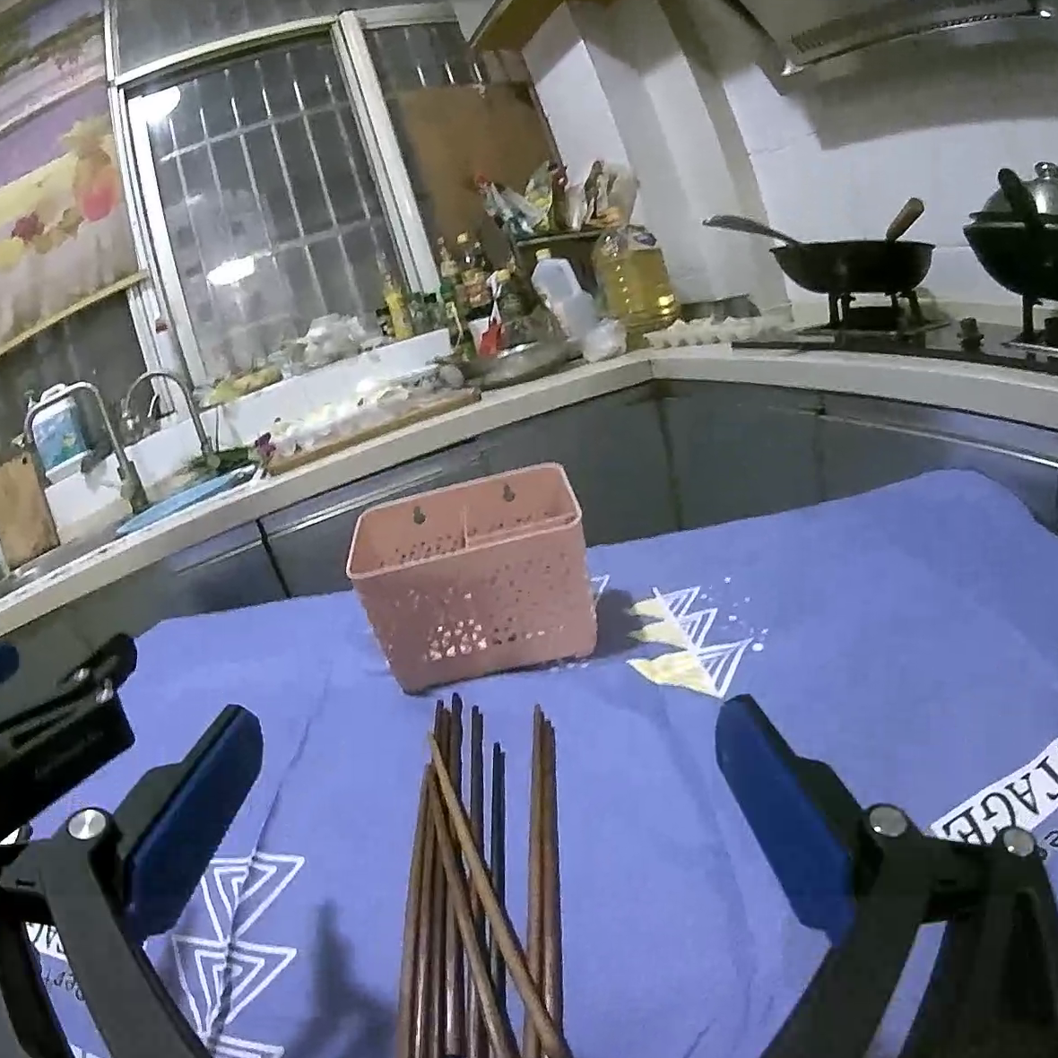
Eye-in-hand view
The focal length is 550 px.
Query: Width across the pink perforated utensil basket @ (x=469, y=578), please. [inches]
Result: About 6.2 in
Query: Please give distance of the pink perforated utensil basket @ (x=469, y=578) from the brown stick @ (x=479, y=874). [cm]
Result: About 19.8 cm
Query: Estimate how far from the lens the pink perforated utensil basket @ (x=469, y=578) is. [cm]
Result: About 37.9 cm
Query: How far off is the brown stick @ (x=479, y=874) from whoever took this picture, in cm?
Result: About 24.3 cm
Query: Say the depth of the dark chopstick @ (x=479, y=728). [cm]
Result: About 35.4 cm
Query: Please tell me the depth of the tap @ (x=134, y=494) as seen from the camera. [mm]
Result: About 1053 mm
